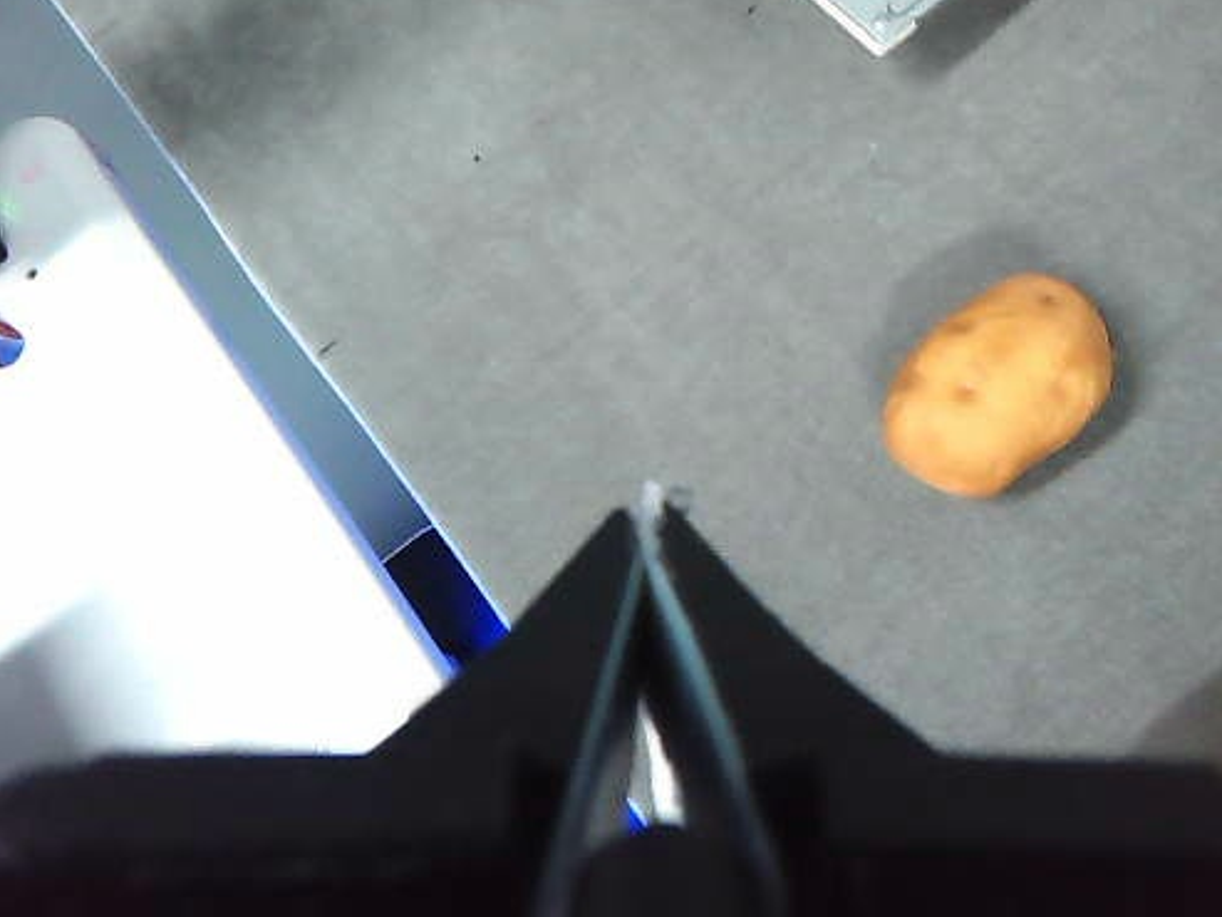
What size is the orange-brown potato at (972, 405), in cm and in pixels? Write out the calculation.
Physical span ≈ 8.9 cm
Edge pixels: (898, 460), (1098, 313)
Apparent span = sqrt((1098 - 898)^2 + (460 - 313)^2) = 248 px
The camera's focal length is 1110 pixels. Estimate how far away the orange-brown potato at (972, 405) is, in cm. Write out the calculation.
Depth = focal length * physical span / apparent span = 1110 * 8.9 / 248 = 39.8 cm
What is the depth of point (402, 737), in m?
0.081
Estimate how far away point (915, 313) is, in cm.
46.2
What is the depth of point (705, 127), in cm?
50.4
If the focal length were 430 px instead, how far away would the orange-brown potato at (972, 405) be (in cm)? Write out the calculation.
Depth = focal length * physical span / apparent span = 430 * 8.9 / 248 = 15.4 cm
